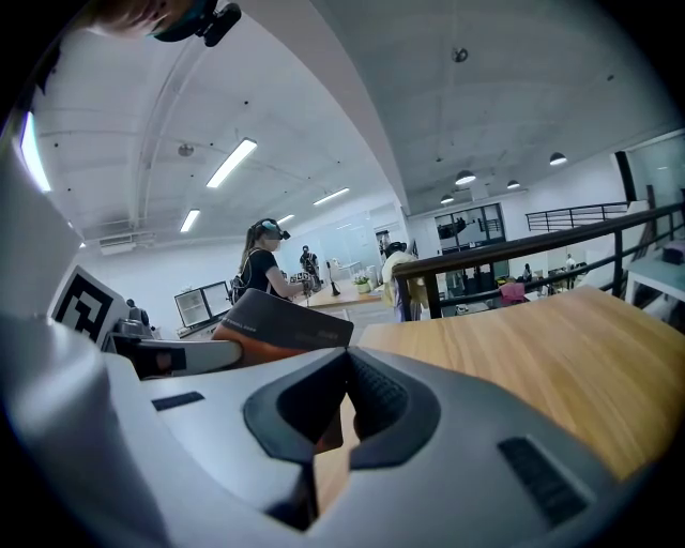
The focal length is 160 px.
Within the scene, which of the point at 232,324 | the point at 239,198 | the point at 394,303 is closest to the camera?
the point at 232,324

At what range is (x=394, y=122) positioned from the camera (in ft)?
8.06

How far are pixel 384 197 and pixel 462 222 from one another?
329.3 centimetres

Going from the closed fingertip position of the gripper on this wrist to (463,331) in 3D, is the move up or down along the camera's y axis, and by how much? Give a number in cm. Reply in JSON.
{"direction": "down", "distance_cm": 18.3}

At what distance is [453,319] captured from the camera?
61.4 centimetres

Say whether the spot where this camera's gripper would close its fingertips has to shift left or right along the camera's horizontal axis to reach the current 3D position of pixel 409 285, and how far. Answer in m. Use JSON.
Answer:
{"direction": "right", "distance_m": 0.345}

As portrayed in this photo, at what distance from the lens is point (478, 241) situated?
509.0 centimetres

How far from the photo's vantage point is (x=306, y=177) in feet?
13.93

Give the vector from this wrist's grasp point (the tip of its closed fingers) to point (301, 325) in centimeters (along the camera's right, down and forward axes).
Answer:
(-5.0, 1.6, 7.9)

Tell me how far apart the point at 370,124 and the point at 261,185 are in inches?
157.62

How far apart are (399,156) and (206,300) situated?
16.746 ft

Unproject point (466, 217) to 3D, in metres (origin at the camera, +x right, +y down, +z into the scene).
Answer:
(4.467, -1.960, 5.169)

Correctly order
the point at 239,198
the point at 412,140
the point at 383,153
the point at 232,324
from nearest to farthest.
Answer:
the point at 232,324 < the point at 383,153 < the point at 412,140 < the point at 239,198

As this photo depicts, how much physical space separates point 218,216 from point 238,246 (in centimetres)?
123.6

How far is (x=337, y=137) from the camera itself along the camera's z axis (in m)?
2.97

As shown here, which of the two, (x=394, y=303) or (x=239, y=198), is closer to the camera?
(x=394, y=303)

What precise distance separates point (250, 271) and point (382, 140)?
1665 millimetres

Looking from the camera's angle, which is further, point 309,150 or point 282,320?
point 309,150

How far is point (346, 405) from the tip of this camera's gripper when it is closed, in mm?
405

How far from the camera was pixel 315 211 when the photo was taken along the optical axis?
5698mm

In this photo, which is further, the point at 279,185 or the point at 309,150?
the point at 279,185

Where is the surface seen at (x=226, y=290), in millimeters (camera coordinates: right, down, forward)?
(-1791, 312, 2026)

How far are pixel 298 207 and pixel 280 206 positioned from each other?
64.6 centimetres

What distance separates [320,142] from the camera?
3.01m

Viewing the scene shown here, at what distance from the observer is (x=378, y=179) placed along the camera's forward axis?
456.4 cm

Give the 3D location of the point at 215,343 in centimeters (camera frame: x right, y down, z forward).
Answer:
(-12.4, 6.9, 11.8)

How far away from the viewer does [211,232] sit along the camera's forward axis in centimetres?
429.2
